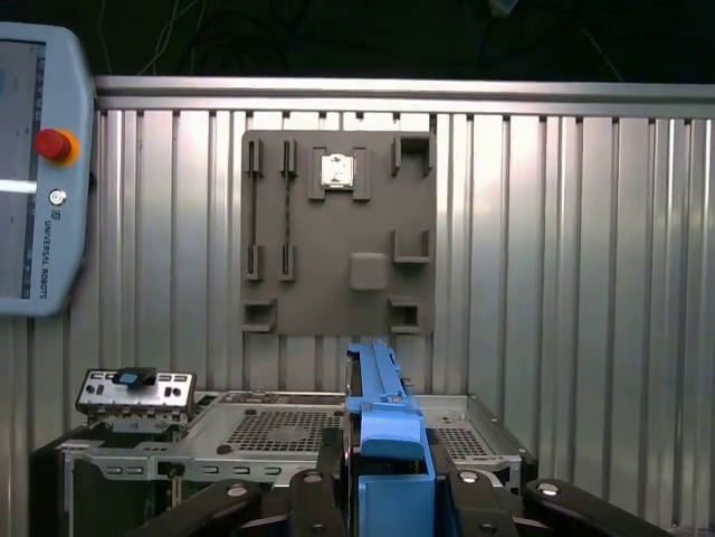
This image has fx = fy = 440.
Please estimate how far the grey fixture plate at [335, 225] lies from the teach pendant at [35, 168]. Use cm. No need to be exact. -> approx 31cm
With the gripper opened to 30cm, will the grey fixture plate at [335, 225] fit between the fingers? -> yes
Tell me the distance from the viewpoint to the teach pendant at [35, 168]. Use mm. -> Roughly 442mm.
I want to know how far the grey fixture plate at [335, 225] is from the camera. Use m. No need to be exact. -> The depth is 0.47m.
